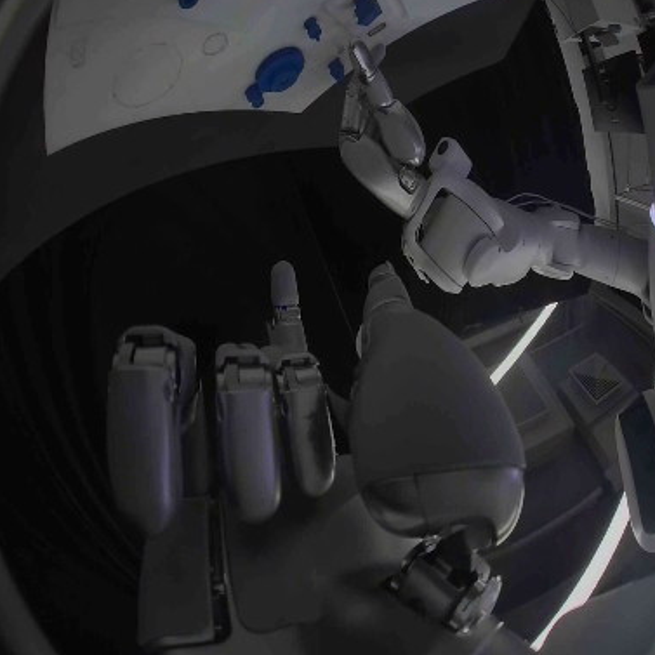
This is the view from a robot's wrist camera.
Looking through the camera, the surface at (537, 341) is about 72 inches away.
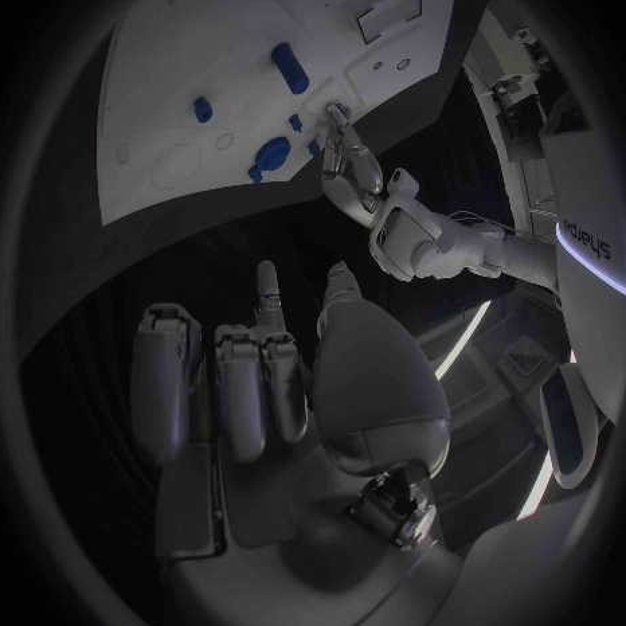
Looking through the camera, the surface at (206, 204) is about 10 inches away.
